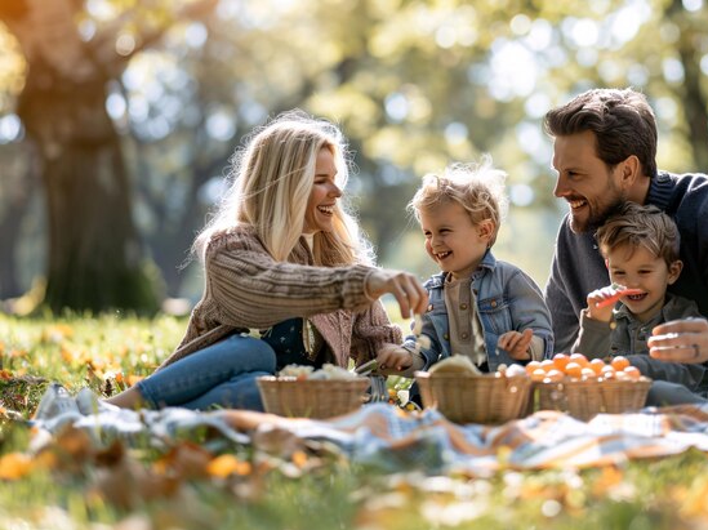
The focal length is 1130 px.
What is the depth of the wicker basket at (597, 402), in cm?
365.6
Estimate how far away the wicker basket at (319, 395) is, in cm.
357.8
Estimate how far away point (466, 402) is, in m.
3.574
